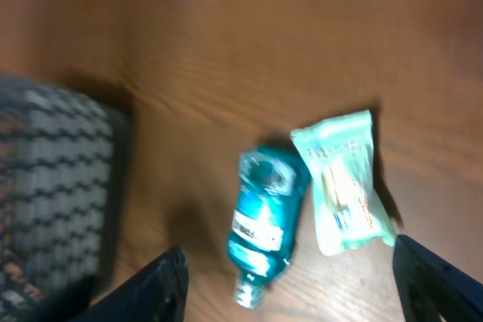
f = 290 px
Do I correct left or right to get aligned with the packet @ column 334, row 143?
Right.
Which way should the end effector shift to line up with the blue mouthwash bottle @ column 274, row 173, left or right?
Left.
How far in front of the tool tip does the blue mouthwash bottle @ column 274, row 173 sit along the tool axis, ignoring sideways offset in mm? Roughly is fine.
193 millimetres.
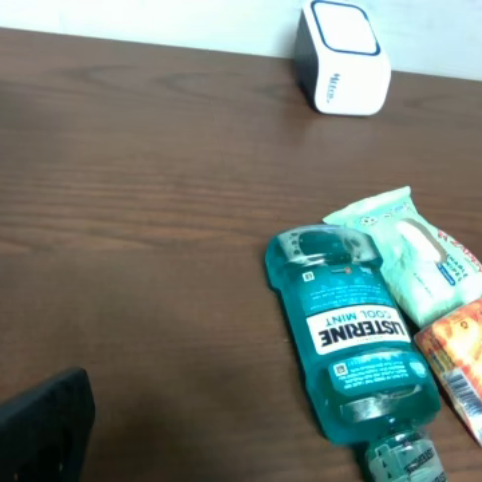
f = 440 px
Do I correct left or right to get aligned with the snack packet @ column 477, row 352?
Right.
Which way should the end effector shift to line up with the blue mouthwash bottle @ column 370, row 382, left or right?
Right.
How far in front of the tool tip does the snack packet @ column 477, row 352 sit along the tool axis, ignoring sideways offset in mm? Roughly is fine.
116 millimetres.
